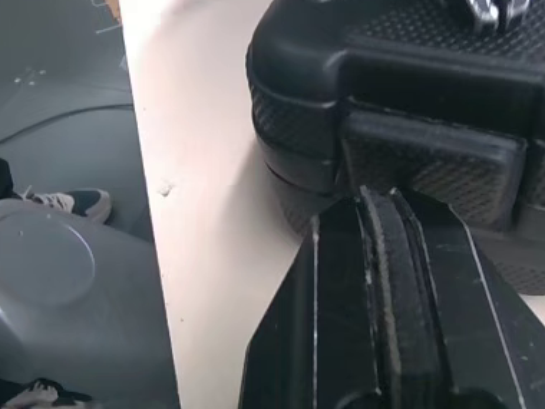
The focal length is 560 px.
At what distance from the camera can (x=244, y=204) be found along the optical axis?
0.164 metres

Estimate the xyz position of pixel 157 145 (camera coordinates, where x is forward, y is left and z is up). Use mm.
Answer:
(184, 36, 19)

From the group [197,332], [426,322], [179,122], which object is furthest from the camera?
[179,122]

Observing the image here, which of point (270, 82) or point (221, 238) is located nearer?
point (270, 82)

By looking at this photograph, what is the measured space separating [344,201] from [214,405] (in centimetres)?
6.9

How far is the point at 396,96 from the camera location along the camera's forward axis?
94 mm

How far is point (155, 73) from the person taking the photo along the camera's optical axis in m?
0.209

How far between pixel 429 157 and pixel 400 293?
38 mm

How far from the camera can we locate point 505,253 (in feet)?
0.359

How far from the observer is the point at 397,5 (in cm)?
9.6

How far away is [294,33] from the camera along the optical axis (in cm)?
9.9

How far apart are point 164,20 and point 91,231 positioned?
0.510 ft

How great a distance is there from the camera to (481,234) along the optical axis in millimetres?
106

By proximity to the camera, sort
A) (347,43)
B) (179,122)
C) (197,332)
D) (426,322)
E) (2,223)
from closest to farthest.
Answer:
(426,322)
(347,43)
(197,332)
(179,122)
(2,223)

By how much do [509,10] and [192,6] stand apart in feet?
0.573

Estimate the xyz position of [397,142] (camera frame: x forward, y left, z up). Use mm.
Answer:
(95, -22, 11)

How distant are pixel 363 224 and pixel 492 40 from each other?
0.039 m

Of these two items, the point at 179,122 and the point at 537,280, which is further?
the point at 179,122

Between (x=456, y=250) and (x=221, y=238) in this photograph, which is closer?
(x=456, y=250)

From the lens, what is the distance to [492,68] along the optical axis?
0.275ft

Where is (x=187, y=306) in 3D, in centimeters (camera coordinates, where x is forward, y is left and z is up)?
(14.7, 2.1, -2.5)

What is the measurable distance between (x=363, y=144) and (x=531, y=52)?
0.032 metres

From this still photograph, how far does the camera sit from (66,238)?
32.5 cm
